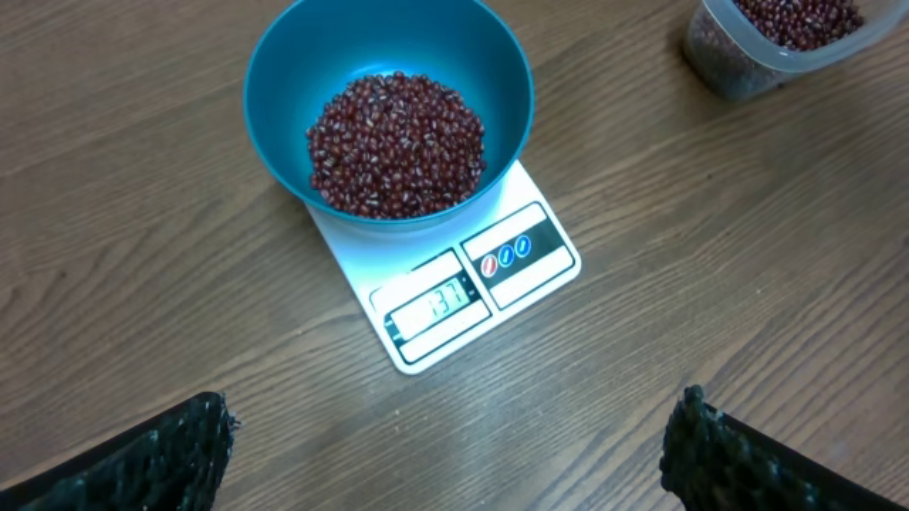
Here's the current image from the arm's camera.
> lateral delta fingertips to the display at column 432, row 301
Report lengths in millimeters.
Left by 16 millimeters
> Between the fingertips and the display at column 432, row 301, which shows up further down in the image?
The fingertips
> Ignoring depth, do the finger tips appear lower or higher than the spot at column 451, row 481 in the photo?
Higher
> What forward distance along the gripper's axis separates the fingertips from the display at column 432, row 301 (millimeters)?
201 millimeters
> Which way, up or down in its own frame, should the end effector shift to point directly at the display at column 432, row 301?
Down
